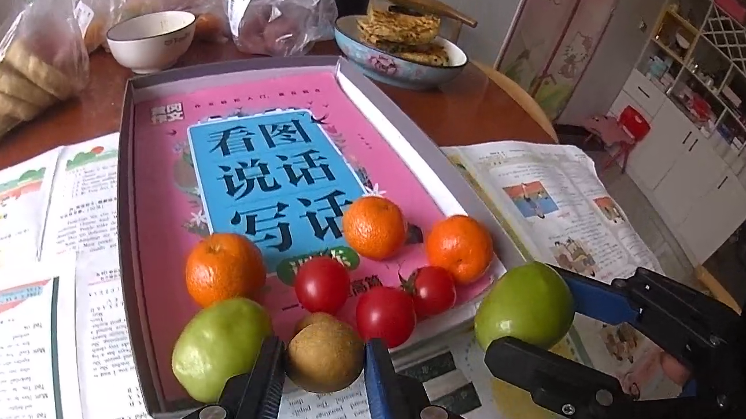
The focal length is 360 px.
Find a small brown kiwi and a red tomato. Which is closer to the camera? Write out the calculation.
Small brown kiwi: pixel (327, 348), depth ≈ 11.0 cm
Red tomato: pixel (384, 317), depth ≈ 17.0 cm
Compare the depths: 11.0 < 17.0
Answer: small brown kiwi
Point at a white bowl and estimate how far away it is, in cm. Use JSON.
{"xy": [150, 43], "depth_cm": 30.3}
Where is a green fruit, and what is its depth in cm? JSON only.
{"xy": [217, 345], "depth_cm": 13.5}
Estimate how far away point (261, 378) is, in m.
0.096
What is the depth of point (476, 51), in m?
1.337
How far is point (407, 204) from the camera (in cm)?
25.7
